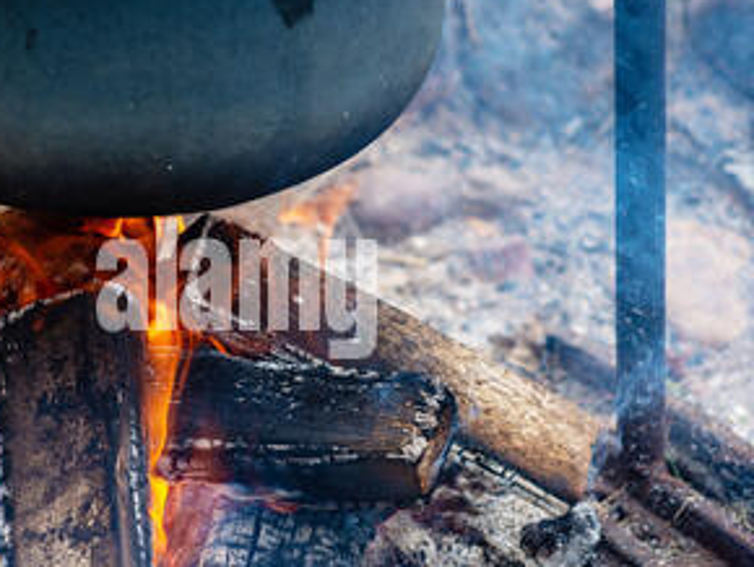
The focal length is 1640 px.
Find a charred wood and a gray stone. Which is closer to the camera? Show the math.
Charred wood: at (422, 349), depth ≈ 103.6 cm
Gray stone: at (542, 37), depth ≈ 151.6 cm
Comparison: 103.6 < 151.6
Answer: charred wood
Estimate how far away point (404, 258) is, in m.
1.405
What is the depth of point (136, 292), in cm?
100.0
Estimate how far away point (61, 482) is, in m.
0.925
